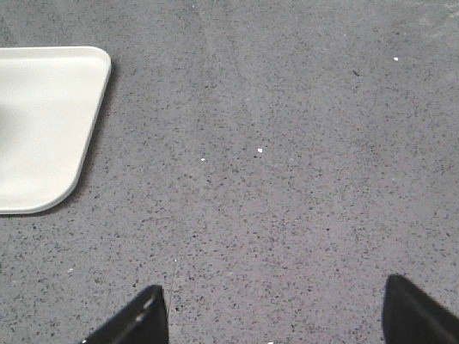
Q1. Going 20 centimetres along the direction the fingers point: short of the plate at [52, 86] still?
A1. yes

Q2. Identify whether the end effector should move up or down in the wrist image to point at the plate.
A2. up

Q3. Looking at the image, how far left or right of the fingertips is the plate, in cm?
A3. left 23

